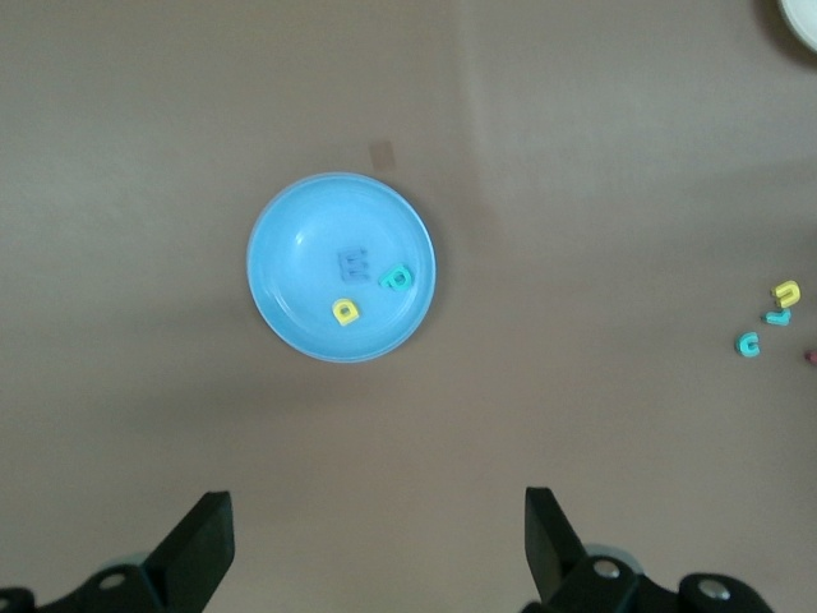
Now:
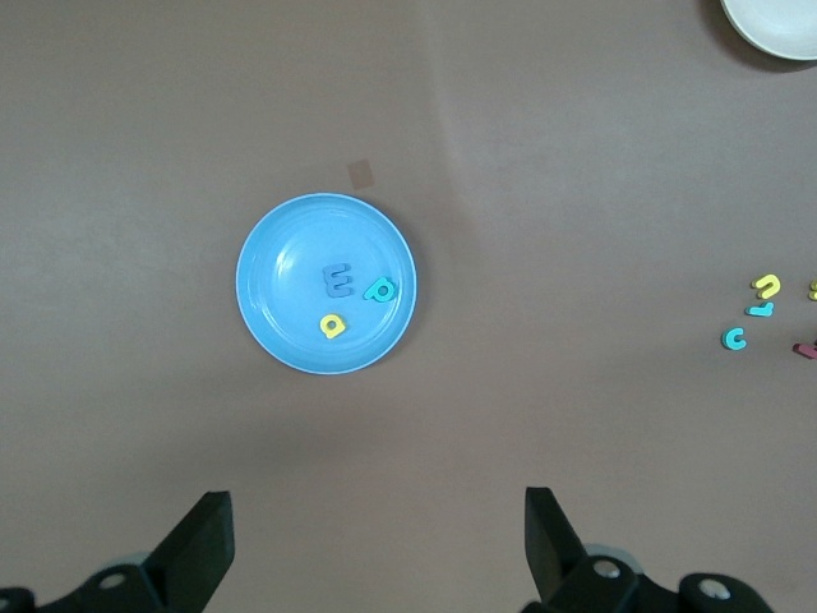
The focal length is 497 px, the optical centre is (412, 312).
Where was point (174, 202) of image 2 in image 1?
[183, 173]
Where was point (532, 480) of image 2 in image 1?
[533, 477]
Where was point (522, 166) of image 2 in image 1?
[551, 157]
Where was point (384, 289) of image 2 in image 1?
[401, 277]
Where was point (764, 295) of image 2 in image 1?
[782, 303]
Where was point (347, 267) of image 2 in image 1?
[364, 252]
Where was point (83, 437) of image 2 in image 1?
[84, 410]
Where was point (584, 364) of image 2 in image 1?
[596, 362]
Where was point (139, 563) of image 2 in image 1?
on the gripper
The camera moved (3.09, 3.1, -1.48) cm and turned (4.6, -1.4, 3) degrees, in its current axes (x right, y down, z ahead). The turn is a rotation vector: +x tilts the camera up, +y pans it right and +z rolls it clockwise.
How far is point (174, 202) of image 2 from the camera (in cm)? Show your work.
Same point in image 1: (183, 173)
Lens distortion: small
Corrected for the turn = (183, 173) rotated by (-4.6, 1.4, -3) degrees = (196, 228)
Disparity in y = 228 - 202 = 26 px
Pixels from centre = 228 - 312 = -84 px
Depth = (focal length × move down - pixels from centre × move ahead) / disparity = (497 × 3.1 - (-84) × (-1.48)) / 26 = (1540.7 - 124.32) / 26 = 1416.38 / 26 = 54.5 cm
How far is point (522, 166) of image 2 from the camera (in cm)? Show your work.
Same point in image 1: (551, 157)
Lens distortion: small
Corrected for the turn = (551, 157) rotated by (-4.6, 1.4, -3) degrees = (554, 192)
Disparity in x = 554 - 522 = 32 px
Pixels from centre = 554 - 412 = 142 px
Depth = (focal length × move right - pixels from centre × move ahead) / disparity = (497 × 3.09 - 142 × (-1.48)) / 32 = (1535.73 - (-210.16)) / 32 = 1745.89 / 32 = 54.6 cm
